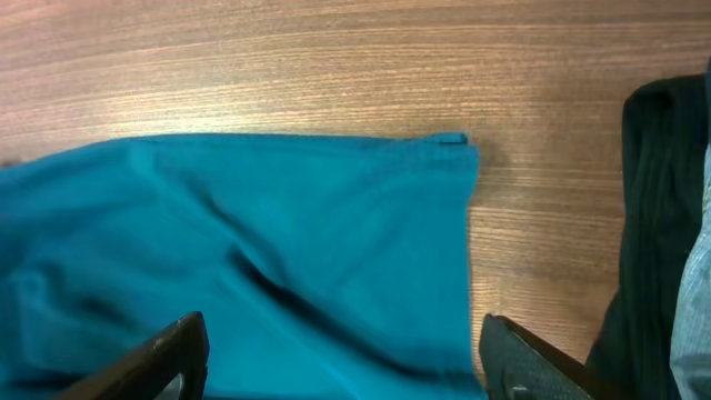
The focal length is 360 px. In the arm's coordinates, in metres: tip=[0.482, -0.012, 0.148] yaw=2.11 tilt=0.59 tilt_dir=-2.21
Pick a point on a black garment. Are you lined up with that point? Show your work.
Black garment: pixel (664, 118)
Spot straight below the gripper: (409, 274)
Gap right in the picture ≈ 0.140 m
Gap up in the picture ≈ 0.088 m
Picture right, in the arm's axes = (cos(yaw), sin(yaw)) = (cos(2.11), sin(2.11)) = (-0.513, 0.858)
Picture up, in the arm's axes = (-sin(yaw), cos(yaw)) = (-0.858, -0.513)
Move = gap right × picture right + gap up × picture up = 0.140 × (-0.513, 0.858) + 0.088 × (-0.858, -0.513) = (-0.147, 0.075) m
Target = tip + move = (0.482, -0.012) + (-0.147, 0.075) = (0.335, 0.063) m
Length of the move = √((-0.147)² + 0.075²) = 0.165 m
Lined up (within 0.02 m)? 0.165 ≥ 0.02, so no
